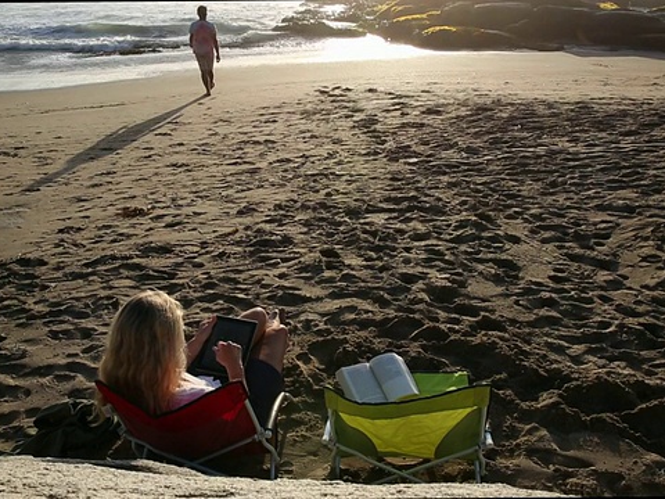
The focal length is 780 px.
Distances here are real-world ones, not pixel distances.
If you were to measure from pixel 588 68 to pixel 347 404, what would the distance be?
12872mm

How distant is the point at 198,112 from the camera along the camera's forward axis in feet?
34.5

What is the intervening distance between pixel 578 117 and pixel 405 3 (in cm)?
2330

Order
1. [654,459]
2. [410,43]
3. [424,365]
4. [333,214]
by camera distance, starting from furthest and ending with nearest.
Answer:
[410,43], [333,214], [424,365], [654,459]

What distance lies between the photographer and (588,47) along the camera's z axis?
63.6 ft

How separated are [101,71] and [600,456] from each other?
1195 cm

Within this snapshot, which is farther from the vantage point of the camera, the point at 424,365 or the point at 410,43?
the point at 410,43

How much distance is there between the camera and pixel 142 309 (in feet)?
9.57

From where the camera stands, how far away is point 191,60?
16.6 m

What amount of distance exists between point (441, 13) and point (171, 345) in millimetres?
23621

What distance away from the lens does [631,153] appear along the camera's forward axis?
7442mm

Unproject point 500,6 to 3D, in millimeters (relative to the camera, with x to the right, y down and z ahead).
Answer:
(5070, -7322, 23416)

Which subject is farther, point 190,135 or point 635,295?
point 190,135

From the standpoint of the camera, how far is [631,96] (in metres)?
10.4

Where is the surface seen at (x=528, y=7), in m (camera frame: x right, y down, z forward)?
(5.74, -7.07, 22.74)

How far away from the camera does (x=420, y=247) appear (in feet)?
18.1

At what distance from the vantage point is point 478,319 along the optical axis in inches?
174

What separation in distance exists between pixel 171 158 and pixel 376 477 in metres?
5.47

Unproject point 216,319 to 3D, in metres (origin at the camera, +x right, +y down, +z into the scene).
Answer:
(-0.55, 0.33, 3.70)

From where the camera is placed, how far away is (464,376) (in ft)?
11.6

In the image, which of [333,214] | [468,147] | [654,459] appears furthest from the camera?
[468,147]

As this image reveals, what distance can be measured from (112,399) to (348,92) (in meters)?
9.23

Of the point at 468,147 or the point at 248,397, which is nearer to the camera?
the point at 248,397
